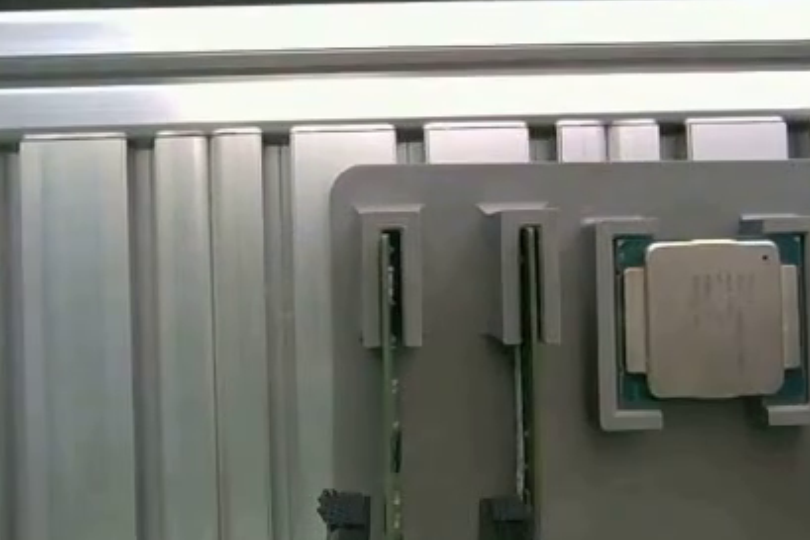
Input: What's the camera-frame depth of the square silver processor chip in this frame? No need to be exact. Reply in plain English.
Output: The camera is 21 centimetres from the square silver processor chip.
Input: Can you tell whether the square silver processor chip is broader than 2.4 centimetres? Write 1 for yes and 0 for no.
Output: 1
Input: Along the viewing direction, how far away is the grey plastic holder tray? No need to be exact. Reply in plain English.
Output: Depth: 22 centimetres.
